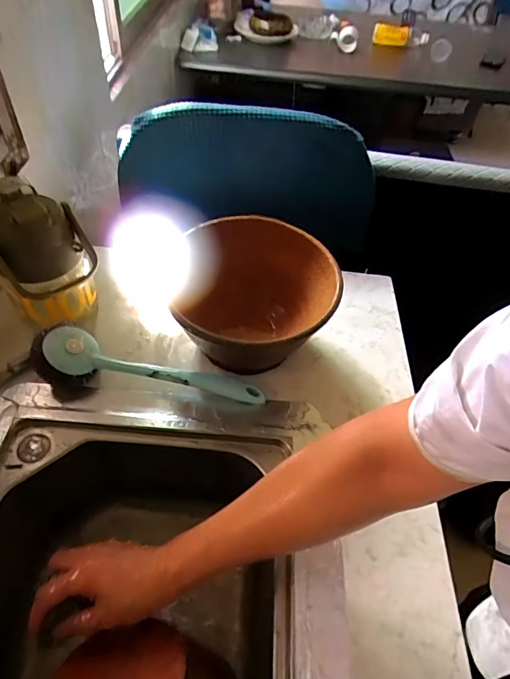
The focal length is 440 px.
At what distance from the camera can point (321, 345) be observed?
59.5 cm

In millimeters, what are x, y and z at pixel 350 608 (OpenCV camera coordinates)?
(88, 248, 402)

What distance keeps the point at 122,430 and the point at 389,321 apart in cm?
39.6

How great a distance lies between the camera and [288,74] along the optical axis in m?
1.43

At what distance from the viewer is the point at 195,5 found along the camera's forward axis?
5.167ft

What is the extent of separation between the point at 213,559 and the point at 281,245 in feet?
1.24

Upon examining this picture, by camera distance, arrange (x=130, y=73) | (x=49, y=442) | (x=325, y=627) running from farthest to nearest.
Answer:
1. (x=130, y=73)
2. (x=49, y=442)
3. (x=325, y=627)

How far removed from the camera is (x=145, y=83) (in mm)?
1183

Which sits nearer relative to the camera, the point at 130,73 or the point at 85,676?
the point at 85,676

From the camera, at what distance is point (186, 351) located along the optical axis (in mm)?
572

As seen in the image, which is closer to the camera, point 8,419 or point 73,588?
point 73,588

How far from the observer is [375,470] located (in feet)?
1.05

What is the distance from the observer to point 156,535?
1.928ft

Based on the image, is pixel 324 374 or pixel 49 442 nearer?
pixel 49 442

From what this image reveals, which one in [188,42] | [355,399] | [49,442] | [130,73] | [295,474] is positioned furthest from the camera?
[188,42]

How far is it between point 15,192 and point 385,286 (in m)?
0.51

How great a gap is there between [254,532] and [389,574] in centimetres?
16.5

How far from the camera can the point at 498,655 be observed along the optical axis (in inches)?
14.46

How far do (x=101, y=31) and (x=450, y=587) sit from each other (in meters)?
1.25

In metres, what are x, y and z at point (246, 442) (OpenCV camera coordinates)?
(-0.010, 0.119, 0.507)

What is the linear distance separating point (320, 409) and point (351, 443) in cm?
20.1

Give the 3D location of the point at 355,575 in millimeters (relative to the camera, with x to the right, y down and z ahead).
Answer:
(96, 227, 418)

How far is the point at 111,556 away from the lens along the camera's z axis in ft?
1.23
